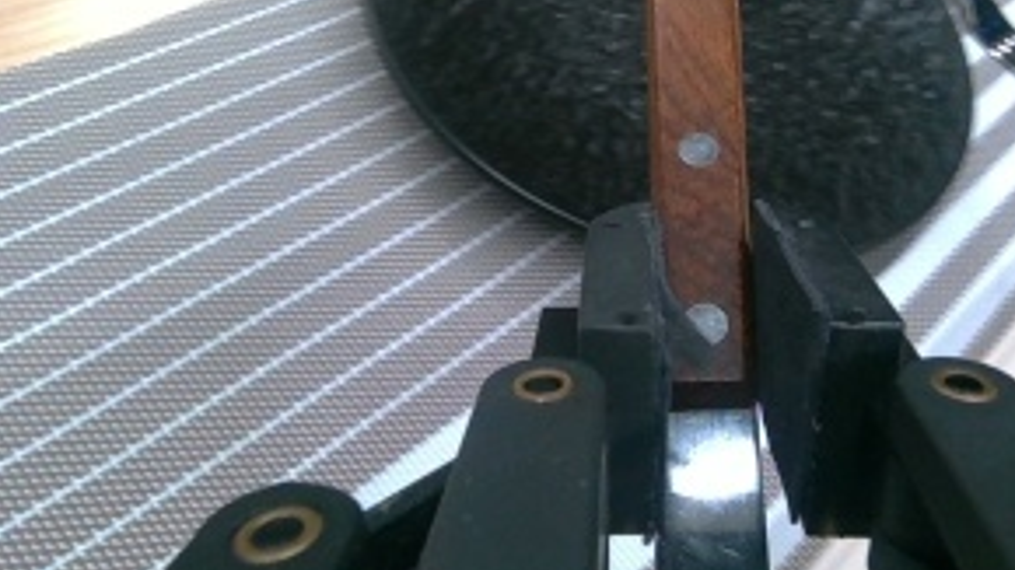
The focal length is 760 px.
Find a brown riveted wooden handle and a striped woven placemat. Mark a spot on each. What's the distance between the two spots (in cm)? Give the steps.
Brown riveted wooden handle: pixel (694, 92), depth ~ 10.7 cm
Striped woven placemat: pixel (215, 285), depth ~ 19.0 cm
Offset in the image plane ~ 11.7 cm
Depth offset = 19.0 - 10.7 = 8.3 cm
Total distance = sqrt(offset in the image plane**2 + depth offset**2) = sqrt(11.7**2 + 8.3**2) = 14.3 cm
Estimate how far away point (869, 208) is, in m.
0.230
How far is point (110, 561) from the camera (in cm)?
15.7
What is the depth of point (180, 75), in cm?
21.6
